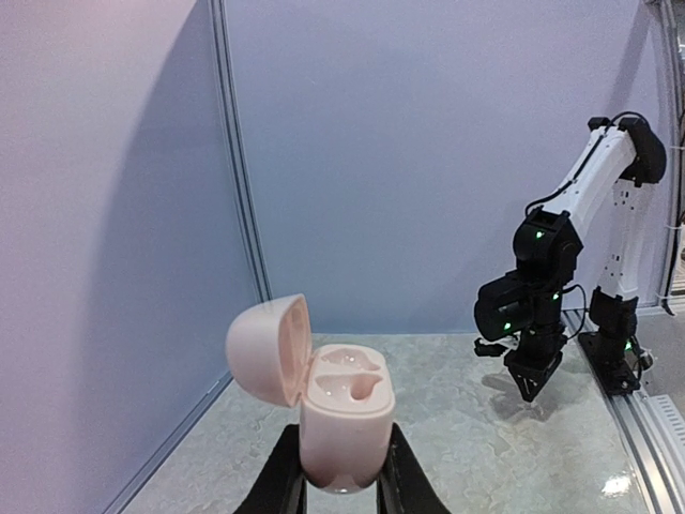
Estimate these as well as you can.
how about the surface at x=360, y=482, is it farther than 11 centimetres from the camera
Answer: no
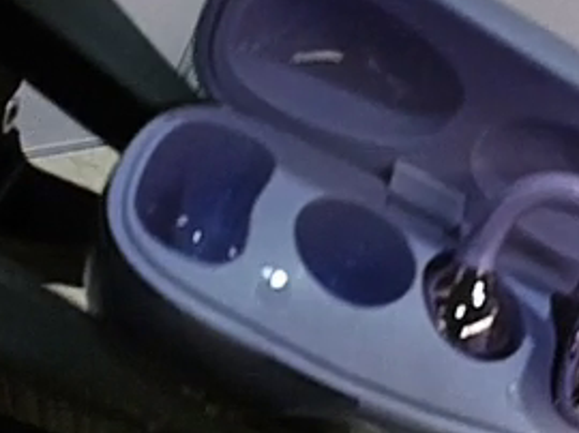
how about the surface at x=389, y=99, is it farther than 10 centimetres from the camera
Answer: no
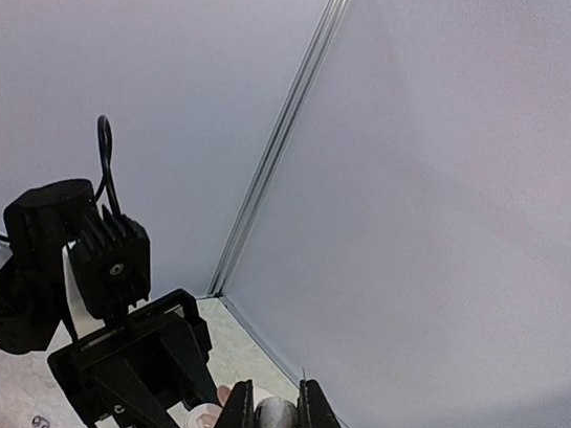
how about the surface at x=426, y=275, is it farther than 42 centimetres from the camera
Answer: yes
